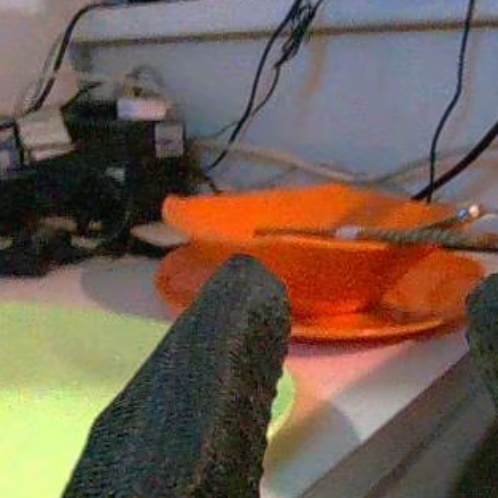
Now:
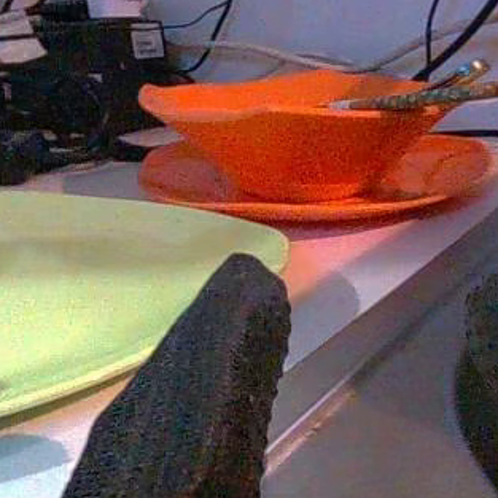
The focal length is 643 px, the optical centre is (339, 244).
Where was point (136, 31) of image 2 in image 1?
[159, 130]
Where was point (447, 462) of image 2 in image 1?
out of view
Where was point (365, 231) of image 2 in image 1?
[366, 352]
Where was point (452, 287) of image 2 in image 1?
[445, 418]
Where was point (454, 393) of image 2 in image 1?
out of view
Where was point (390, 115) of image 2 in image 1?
[394, 247]
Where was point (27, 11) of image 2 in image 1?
[61, 108]
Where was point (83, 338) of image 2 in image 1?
hidden
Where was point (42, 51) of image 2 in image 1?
[71, 146]
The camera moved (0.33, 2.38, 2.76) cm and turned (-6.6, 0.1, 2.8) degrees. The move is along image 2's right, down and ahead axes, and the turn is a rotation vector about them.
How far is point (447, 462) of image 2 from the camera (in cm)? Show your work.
Same point in image 1: out of view, so can't triangulate
Estimated depth ≈ 15.9 cm
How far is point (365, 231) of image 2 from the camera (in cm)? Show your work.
Same point in image 1: (366, 352)
Lens distortion: small
Corrected for the turn = (366, 352) rotated by (6.6, -0.1, -2.8) degrees = (368, 276)
Shift in y = 276 - 231 = 45 px
Pixels from centre = 276 - 244 = 32 px
Depth = (focal length · move down - pixels from centre · move ahead) / shift = (643 · 2.38 - 32 · 2.76) / 45 = (1530.34 - 88.32) / 45 = 1442.02 / 45 = 32.0 cm
